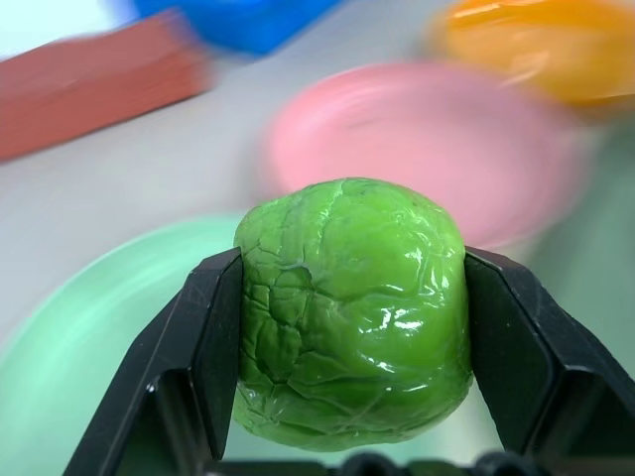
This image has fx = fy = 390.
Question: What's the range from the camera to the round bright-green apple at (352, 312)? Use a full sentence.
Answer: Measured from the camera, the round bright-green apple at (352, 312) is 7.7 cm away.

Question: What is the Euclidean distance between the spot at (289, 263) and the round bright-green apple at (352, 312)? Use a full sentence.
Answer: The distance of the spot at (289, 263) from the round bright-green apple at (352, 312) is about 1.8 cm.

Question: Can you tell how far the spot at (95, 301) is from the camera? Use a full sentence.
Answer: From where the picture was taken, the spot at (95, 301) is about 21.1 cm away.

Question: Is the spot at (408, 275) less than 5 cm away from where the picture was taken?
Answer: No

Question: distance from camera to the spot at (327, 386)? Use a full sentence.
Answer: The spot at (327, 386) appears at a camera distance of 7.7 cm.

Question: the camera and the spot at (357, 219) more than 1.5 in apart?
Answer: Yes

